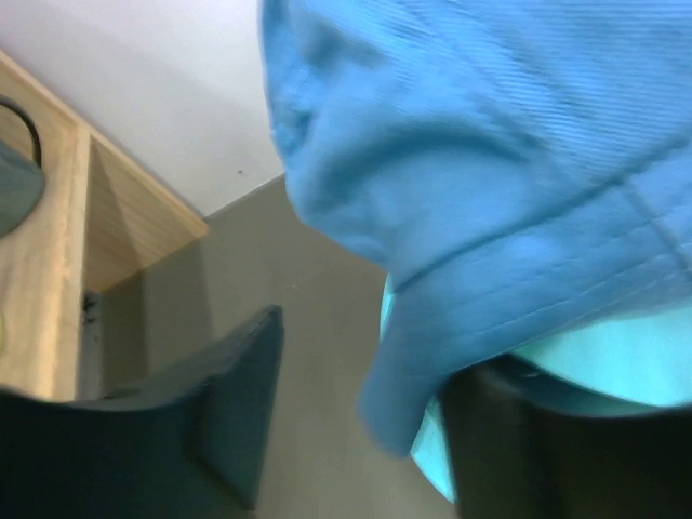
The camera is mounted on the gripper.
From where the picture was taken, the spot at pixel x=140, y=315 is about 580 millimeters away.
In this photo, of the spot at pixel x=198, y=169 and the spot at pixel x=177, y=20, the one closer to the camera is the spot at pixel x=177, y=20.
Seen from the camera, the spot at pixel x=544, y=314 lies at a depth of 82 millimeters.
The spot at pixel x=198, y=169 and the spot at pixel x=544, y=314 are 548 millimeters apart.
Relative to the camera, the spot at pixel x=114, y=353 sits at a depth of 565 millimeters.
